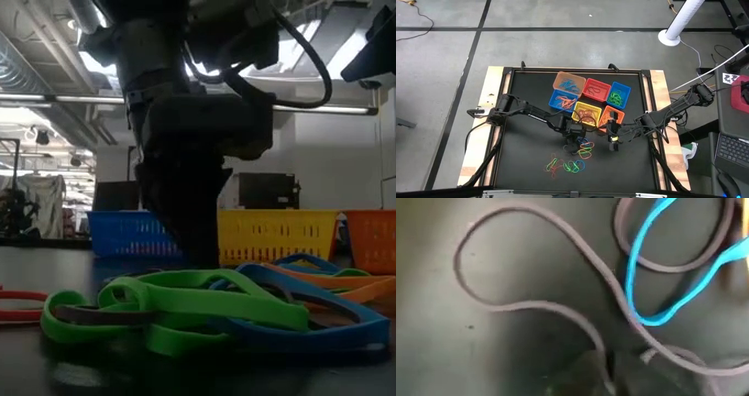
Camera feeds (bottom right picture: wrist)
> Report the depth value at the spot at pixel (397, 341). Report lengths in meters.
About 0.101 meters.
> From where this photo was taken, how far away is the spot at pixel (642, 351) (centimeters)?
Roughly 11.1 centimeters.
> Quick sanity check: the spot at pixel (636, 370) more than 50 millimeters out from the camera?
yes
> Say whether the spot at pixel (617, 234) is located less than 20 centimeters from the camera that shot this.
yes
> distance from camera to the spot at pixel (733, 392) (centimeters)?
Approximately 11.5 centimeters.
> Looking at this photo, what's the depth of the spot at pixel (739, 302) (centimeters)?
Roughly 11.4 centimeters.
